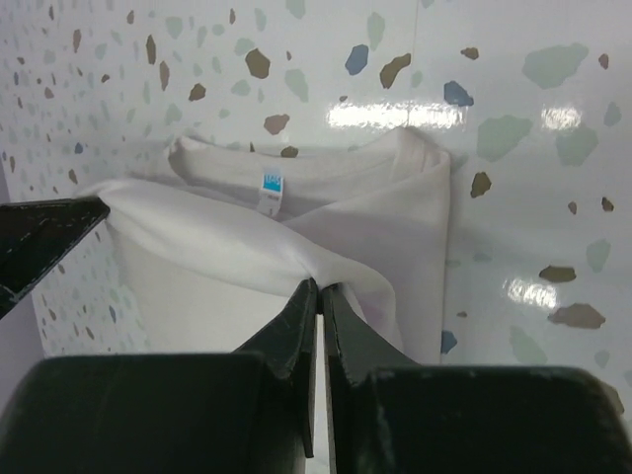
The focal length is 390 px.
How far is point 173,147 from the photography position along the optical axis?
0.965ft

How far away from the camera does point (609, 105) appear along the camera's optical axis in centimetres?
14.7

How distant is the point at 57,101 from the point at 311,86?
0.33m

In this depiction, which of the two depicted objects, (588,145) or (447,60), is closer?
(588,145)

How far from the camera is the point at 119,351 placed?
0.45m

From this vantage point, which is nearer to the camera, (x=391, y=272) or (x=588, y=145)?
(x=588, y=145)

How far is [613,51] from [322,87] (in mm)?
132

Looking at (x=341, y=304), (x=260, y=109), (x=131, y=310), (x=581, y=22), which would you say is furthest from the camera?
(x=131, y=310)

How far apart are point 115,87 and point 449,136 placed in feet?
0.97

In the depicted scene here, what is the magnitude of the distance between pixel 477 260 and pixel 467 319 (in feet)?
0.11

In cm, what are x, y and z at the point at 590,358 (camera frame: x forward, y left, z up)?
(17.2, -11.9, -5.2)

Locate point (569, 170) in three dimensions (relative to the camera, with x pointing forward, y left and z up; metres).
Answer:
(0.160, -0.102, 0.030)

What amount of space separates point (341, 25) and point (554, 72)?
0.349 ft

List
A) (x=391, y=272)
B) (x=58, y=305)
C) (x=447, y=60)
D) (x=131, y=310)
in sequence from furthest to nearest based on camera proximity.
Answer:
(x=58, y=305) > (x=131, y=310) > (x=391, y=272) > (x=447, y=60)

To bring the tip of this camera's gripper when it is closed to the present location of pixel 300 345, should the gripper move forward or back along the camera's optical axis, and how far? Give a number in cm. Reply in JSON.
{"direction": "back", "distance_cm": 6.5}

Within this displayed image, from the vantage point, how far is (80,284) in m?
0.47

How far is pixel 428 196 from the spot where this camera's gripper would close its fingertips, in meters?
0.08

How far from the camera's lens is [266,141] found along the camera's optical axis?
0.25 meters

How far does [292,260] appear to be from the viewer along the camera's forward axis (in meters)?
0.15

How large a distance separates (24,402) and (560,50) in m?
0.19

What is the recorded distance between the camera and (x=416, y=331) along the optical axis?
8.38 inches

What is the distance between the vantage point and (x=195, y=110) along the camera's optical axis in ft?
0.92

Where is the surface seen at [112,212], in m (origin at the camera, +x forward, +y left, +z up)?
(0.273, 0.150, 0.021)

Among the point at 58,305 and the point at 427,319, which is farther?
the point at 58,305

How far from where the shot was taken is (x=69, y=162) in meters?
0.41

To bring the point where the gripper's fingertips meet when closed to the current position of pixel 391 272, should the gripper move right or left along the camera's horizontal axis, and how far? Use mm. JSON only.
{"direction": "right", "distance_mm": 37}

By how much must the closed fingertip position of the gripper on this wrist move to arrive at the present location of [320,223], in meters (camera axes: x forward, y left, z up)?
(0.066, 0.001, 0.029)
